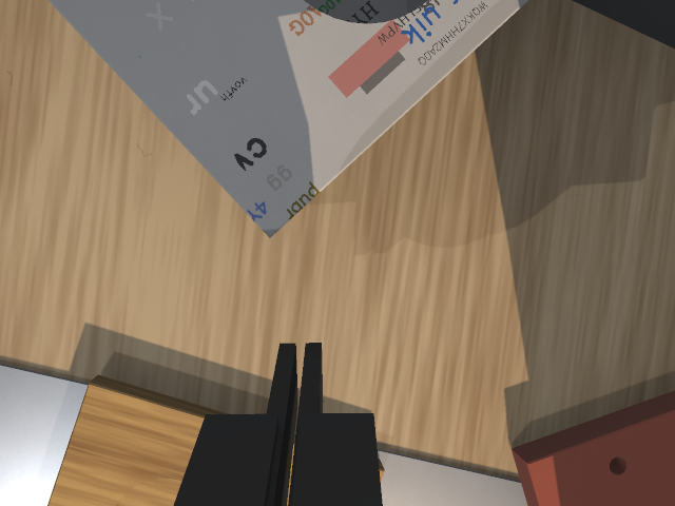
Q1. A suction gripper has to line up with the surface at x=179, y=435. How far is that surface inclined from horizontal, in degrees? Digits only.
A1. 0

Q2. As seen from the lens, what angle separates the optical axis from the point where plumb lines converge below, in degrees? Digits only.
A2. 7

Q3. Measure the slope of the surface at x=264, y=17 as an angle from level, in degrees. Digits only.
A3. 0

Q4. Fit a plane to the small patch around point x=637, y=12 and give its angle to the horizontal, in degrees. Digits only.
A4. 61

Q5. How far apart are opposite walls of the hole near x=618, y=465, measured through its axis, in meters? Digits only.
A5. 0.006

